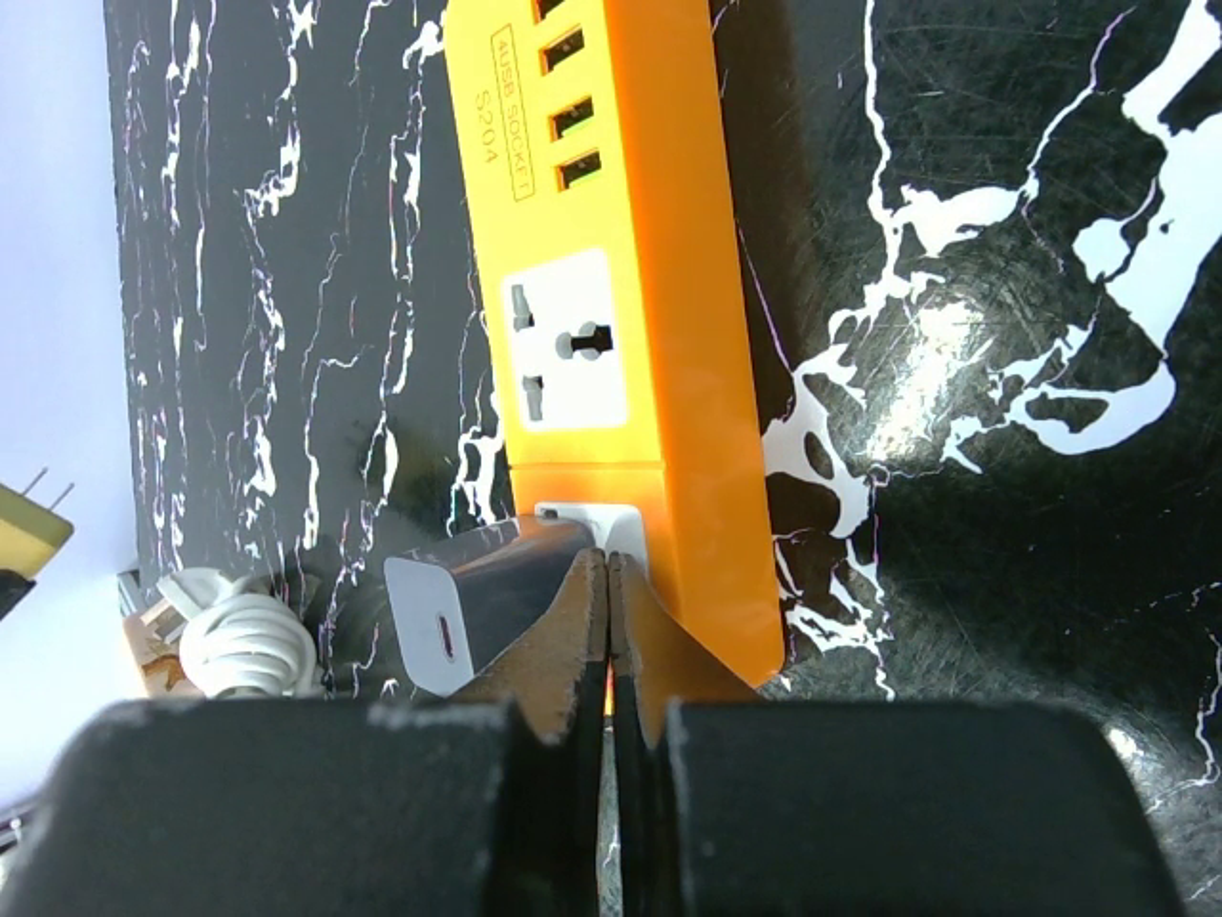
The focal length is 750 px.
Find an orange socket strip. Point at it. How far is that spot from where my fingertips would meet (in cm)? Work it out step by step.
Where the fingertips would meet: pixel (609, 564), depth ≈ 14.9 cm
Orange socket strip: pixel (587, 106), depth ≈ 13.6 cm
Forward = object depth − fingertip depth = 13.6 − 14.9 = -1.3 cm
Right of the fingertips ≈ -0.4 cm
Down from the fingertips ≈ -8.5 cm
Total distance = √(forward² + right² + down²) = √((-1.3)² + (-0.4)² + (-8.5)²) = 8.6 cm
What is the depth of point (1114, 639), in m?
0.118
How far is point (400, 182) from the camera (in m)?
0.238
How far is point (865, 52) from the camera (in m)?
0.129
